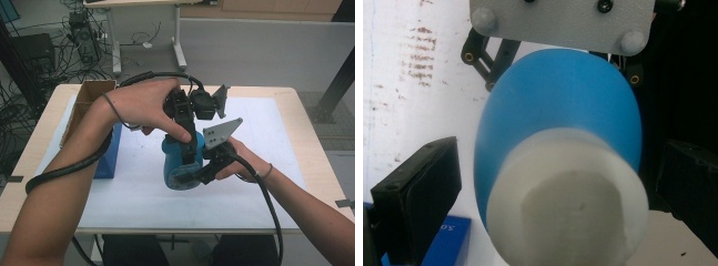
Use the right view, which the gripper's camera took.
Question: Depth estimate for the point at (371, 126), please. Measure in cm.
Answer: 32 cm.

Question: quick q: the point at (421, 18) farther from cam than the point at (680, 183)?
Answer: Yes.

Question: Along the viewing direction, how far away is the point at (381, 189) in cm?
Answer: 7 cm.

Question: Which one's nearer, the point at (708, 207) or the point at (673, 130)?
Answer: The point at (708, 207).

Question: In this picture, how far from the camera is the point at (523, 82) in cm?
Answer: 10 cm.

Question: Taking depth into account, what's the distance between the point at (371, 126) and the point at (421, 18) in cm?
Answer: 16 cm.

